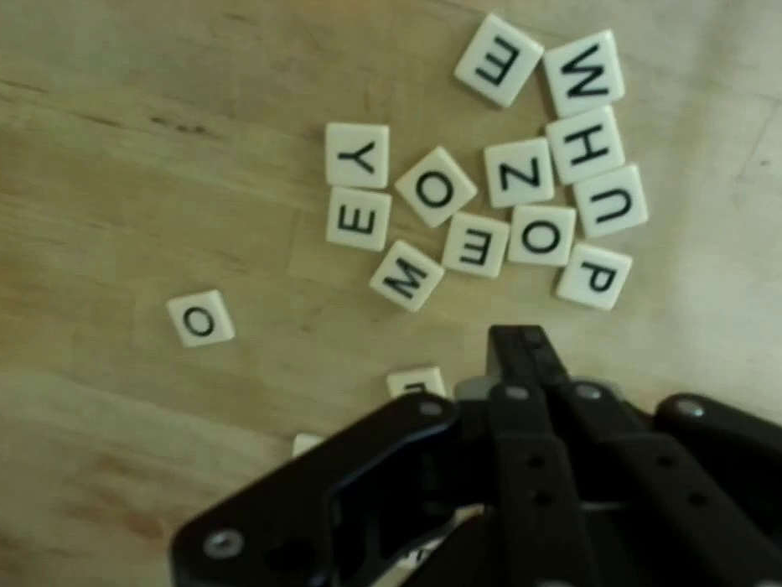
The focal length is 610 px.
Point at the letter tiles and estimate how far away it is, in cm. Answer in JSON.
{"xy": [515, 174], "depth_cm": 18.2}
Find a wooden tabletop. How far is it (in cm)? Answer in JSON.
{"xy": [44, 219], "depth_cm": 20.9}
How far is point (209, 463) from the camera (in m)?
0.25
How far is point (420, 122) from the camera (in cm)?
18.3
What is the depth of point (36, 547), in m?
0.28
